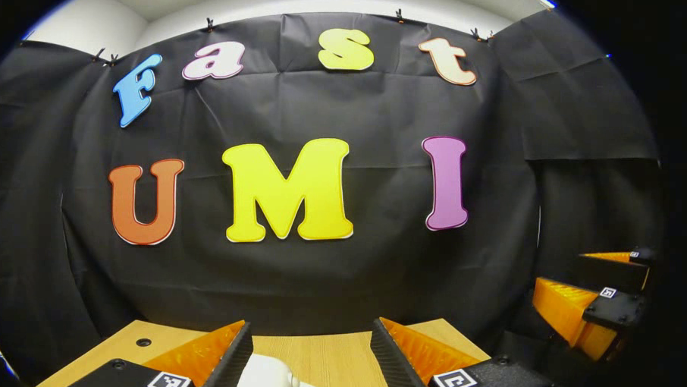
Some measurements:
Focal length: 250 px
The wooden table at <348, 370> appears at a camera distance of 422 millimeters.
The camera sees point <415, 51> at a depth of 703 millimeters.
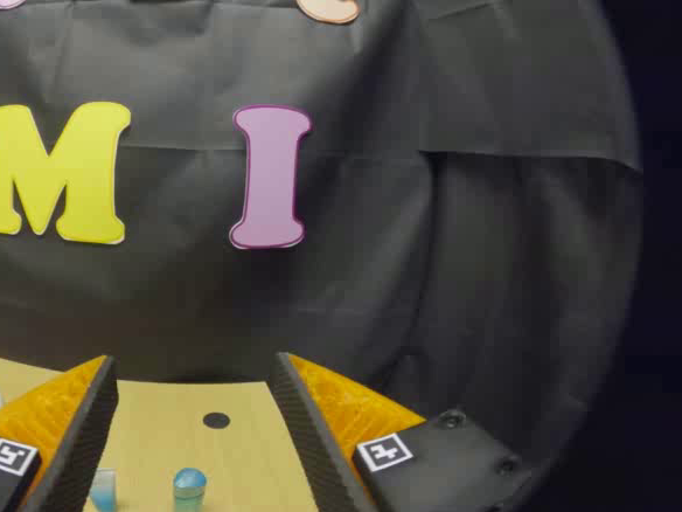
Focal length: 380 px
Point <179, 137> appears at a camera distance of 646 millimeters.
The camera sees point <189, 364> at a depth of 779 millimeters.
